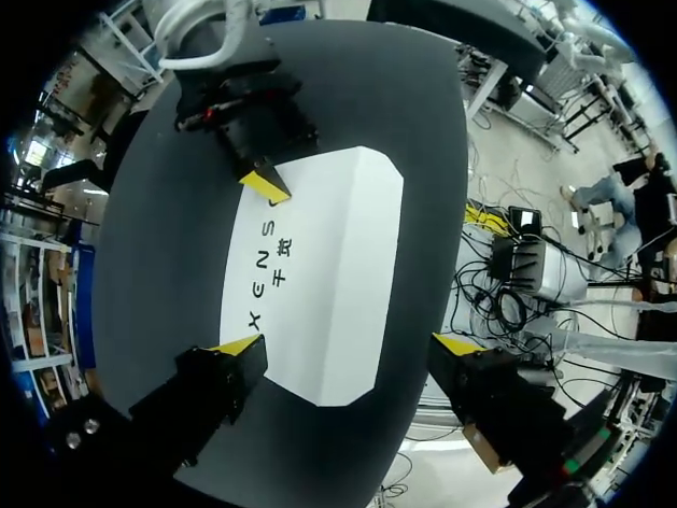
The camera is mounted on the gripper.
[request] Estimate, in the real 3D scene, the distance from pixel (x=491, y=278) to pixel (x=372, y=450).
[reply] 0.912 m
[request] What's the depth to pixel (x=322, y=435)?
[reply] 0.226 m
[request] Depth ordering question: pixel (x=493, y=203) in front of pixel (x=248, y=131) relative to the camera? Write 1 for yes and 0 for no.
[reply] 0
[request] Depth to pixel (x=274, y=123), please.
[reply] 0.181 m
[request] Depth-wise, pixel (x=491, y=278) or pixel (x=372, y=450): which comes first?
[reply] pixel (x=372, y=450)
